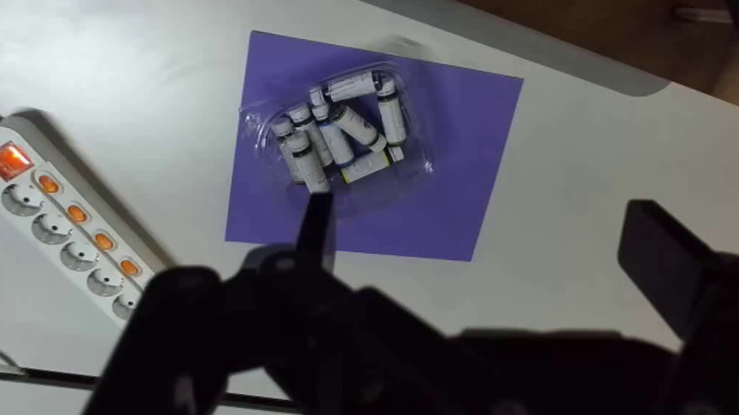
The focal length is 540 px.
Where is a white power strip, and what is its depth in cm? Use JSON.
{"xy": [15, 168], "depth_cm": 54.4}
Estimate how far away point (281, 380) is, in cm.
11.3
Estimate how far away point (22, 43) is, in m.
0.534
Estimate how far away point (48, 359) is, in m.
0.677
